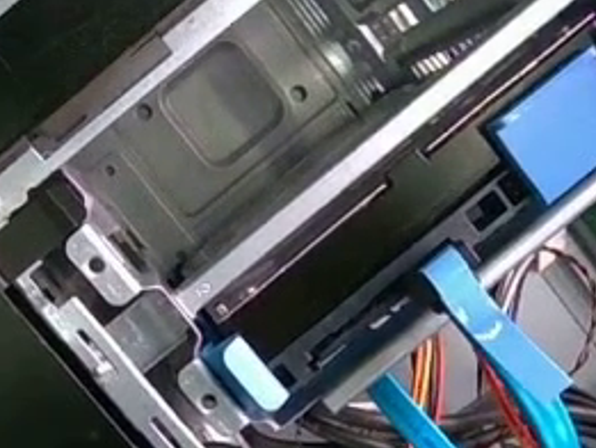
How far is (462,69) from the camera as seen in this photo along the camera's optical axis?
0.192 metres

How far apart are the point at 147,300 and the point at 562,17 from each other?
103mm

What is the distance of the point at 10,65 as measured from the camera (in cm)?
15.7

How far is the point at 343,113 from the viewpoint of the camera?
342 millimetres

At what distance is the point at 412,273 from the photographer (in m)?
0.192

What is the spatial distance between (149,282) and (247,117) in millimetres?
161

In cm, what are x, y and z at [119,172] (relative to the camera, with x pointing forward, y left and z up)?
(32.7, 6.5, 1.9)

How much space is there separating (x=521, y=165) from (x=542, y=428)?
52mm

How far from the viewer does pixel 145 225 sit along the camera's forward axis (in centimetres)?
32.9

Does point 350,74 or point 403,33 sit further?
point 350,74

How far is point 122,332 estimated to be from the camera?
0.603ft

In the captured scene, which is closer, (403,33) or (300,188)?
(300,188)

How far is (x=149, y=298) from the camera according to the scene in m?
0.183

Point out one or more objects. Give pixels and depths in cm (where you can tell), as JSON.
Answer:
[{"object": "light blue data cable", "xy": [546, 435]}, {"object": "disk", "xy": [398, 220], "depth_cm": 19.3}]

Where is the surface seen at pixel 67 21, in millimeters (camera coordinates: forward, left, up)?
(159, 41, 36)

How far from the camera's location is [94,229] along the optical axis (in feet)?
0.583

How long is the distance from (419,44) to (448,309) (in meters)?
0.140
